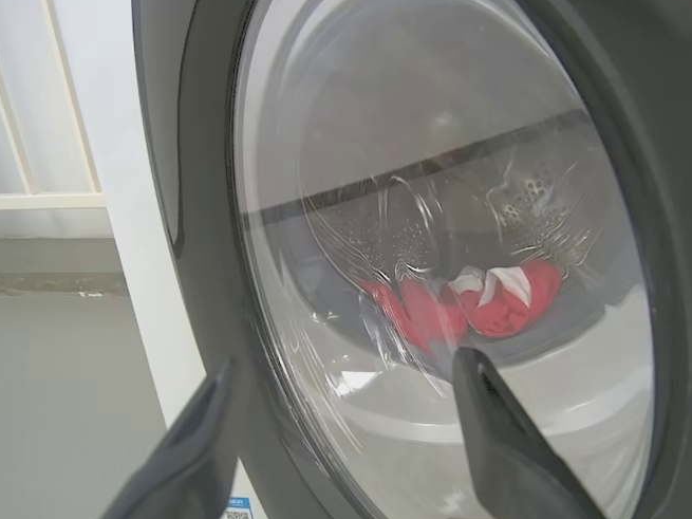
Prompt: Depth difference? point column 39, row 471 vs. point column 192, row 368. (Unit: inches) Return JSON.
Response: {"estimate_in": 12.3}

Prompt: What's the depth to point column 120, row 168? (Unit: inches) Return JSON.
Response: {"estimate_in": 15.4}

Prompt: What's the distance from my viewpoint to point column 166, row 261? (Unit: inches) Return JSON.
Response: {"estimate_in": 16.3}

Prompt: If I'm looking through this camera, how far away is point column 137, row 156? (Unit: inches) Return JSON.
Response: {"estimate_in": 15.0}

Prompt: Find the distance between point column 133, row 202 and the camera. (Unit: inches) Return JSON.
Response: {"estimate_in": 15.7}

